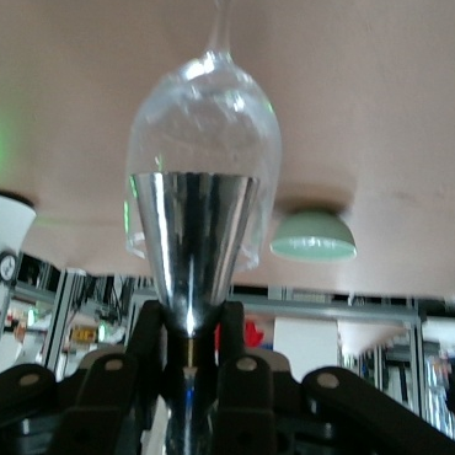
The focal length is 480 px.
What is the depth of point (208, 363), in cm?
14.2
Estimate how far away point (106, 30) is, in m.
0.385
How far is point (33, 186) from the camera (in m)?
0.771
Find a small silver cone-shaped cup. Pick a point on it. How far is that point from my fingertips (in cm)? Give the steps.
Where the fingertips would meet: pixel (191, 347), depth ≈ 16.4 cm
Small silver cone-shaped cup: pixel (194, 214), depth ≈ 14.1 cm
Ahead = object depth - fingertip depth = 14.1 - 16.4 = -2.3 cm
Right of the fingertips ≈ 0.2 cm
Down from the fingertips ≈ -4.8 cm
Total distance = sqrt(ahead^2 + right^2 + down^2) = sqrt((-2.3)^2 + 0.2^2 + (-4.8)^2) = 5.3 cm
